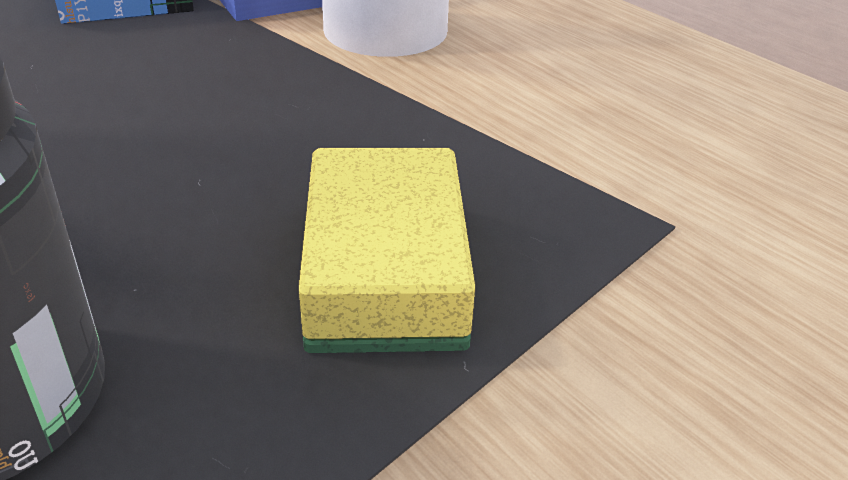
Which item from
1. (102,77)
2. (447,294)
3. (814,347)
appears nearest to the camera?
(447,294)

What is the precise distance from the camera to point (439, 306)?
0.905ft

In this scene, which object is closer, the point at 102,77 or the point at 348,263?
the point at 348,263

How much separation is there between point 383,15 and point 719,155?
0.197m

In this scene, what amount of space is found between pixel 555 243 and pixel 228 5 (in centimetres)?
29.0

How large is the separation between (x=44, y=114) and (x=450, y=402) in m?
0.269

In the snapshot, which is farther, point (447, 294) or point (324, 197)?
point (324, 197)

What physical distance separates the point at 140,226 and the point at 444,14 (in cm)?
23.3

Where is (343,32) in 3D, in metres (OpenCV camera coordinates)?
(-0.047, -0.120, 0.478)

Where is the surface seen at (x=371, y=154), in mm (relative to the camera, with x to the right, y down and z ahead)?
(-21, -35, 335)

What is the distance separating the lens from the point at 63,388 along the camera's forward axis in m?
0.240

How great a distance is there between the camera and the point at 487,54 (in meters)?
0.485

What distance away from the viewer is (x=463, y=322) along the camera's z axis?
281mm

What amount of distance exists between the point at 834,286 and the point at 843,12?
278.8 centimetres

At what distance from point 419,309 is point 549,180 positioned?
128mm

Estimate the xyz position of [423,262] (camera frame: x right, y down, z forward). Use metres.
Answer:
(0.000, 0.008, 0.281)

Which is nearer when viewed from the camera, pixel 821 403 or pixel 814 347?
pixel 821 403

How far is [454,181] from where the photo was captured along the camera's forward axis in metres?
0.321

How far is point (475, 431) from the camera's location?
26.4cm

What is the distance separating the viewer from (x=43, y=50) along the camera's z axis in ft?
1.539

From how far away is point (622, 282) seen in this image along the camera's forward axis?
1.066 feet

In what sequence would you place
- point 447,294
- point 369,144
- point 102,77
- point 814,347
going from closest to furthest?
point 447,294 < point 814,347 < point 369,144 < point 102,77

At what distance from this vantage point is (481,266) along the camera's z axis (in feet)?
1.076
